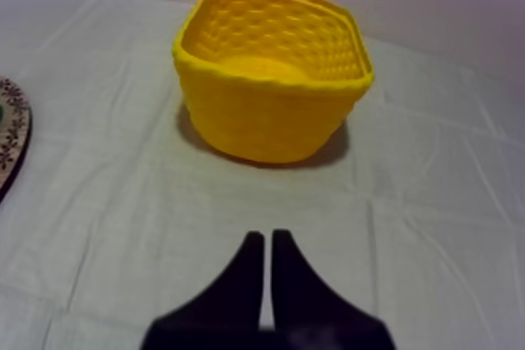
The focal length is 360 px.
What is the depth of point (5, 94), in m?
0.329
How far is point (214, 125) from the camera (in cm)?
30.7
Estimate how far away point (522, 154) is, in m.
0.441
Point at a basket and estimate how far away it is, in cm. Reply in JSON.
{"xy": [273, 63], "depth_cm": 44.3}
